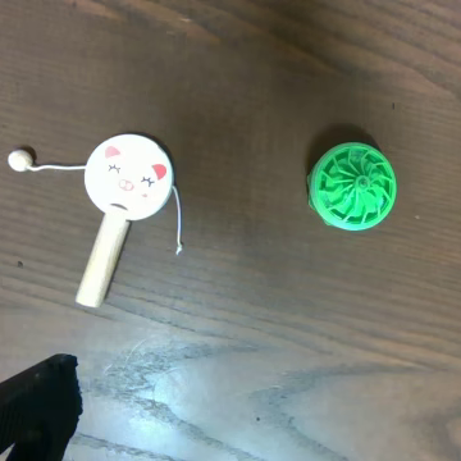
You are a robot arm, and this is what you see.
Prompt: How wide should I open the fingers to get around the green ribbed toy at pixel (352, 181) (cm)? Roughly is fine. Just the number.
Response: 5

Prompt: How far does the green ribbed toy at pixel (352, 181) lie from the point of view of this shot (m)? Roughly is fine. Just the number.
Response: 0.24

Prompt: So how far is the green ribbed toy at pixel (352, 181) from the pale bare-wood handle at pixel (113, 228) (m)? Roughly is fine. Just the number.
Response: 0.14

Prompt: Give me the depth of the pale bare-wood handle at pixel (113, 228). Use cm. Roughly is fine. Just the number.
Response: 24

